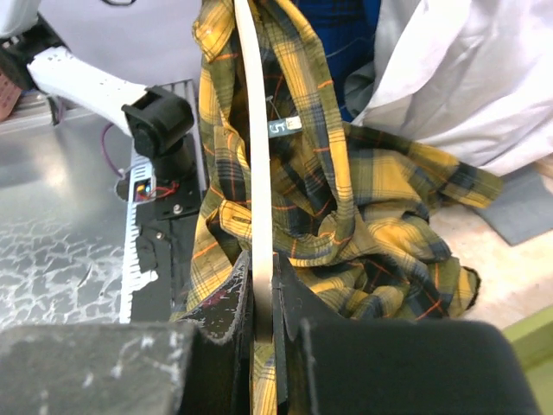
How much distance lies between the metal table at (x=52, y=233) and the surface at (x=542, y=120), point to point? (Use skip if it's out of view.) That's roughly 681 mm.
